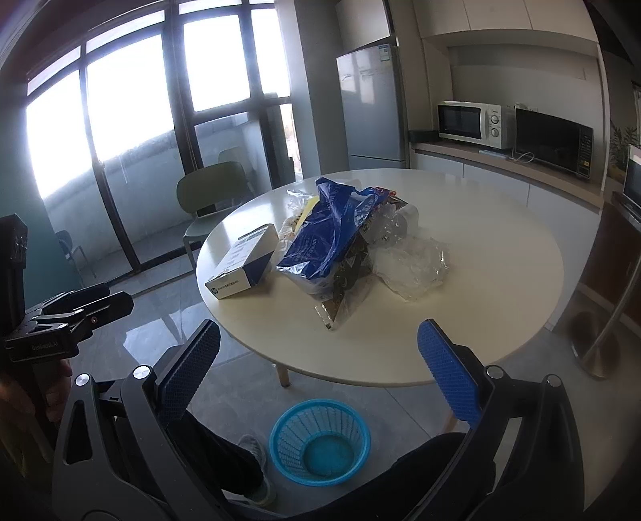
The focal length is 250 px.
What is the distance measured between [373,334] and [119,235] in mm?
2517

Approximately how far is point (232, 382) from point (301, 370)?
957mm

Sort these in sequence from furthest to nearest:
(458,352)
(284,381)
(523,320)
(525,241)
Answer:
1. (284,381)
2. (525,241)
3. (523,320)
4. (458,352)

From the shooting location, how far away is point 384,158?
1.48m

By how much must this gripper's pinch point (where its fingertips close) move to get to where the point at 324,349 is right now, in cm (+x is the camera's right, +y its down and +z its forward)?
(0.3, 6.1, 11.2)

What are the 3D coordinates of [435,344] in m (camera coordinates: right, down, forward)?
(0.049, 0.038, 0.092)

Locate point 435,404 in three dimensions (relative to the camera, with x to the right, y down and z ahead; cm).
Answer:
(46.9, 61.6, 79.4)

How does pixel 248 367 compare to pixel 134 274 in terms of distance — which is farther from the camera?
pixel 134 274

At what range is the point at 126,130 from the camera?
1486mm

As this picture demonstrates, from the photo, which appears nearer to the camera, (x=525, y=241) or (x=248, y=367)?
(x=525, y=241)

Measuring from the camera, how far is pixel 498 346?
200 mm

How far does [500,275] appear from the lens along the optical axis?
293mm

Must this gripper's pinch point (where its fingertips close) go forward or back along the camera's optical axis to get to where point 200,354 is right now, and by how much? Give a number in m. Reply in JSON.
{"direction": "back", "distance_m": 0.040}

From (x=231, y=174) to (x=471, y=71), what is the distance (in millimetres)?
1774

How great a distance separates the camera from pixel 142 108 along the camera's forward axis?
1.46 meters

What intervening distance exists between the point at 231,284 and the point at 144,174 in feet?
7.37

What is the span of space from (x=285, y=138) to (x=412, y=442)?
243.8 cm

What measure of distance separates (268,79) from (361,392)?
8.127 feet

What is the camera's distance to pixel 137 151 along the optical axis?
1.64 meters

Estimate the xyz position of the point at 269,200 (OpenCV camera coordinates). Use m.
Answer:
(-0.147, -0.155, 0.704)

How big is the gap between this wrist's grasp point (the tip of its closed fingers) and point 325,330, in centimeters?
14.3

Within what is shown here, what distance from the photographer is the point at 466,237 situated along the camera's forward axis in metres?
0.39

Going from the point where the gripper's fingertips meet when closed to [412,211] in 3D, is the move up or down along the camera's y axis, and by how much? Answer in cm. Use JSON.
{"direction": "up", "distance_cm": 10.6}

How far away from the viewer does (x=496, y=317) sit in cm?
23.4

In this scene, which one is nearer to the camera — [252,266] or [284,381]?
[252,266]

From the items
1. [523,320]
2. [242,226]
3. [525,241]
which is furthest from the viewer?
[242,226]

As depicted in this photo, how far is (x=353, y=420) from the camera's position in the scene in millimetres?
605
